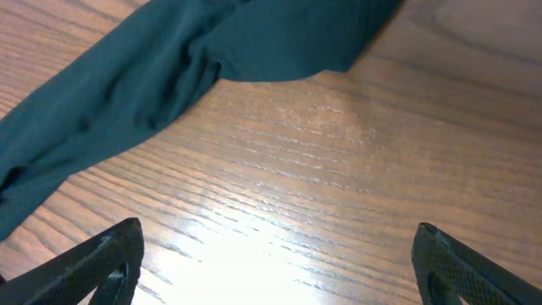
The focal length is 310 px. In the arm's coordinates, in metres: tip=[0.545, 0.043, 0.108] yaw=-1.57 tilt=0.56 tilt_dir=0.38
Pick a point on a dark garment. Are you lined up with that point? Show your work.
Dark garment: pixel (254, 21)
Spot straight below the gripper: (317, 200)
Error right in the picture ≈ -0.043 m
Error up in the picture ≈ 0.124 m
Picture right, in the arm's axes = (cos(yaw), sin(yaw)) = (cos(-1.57), sin(-1.57)) = (0.001, -1.000)
Picture up, in the arm's axes = (-sin(yaw), cos(yaw)) = (1.000, 0.001)
Move = error right · picture right + error up · picture up = -0.043 · (0.001, -1.000) + 0.124 · (1.000, 0.001) = (0.124, 0.043) m
New position = tip + move = (0.545, 0.043) + (0.124, 0.043) = (0.669, 0.086) m
Distance to move = √(0.124² + 0.043²) = 0.131 m
Lined up (within 0.02 m)? 0.131 ≥ 0.02, so no
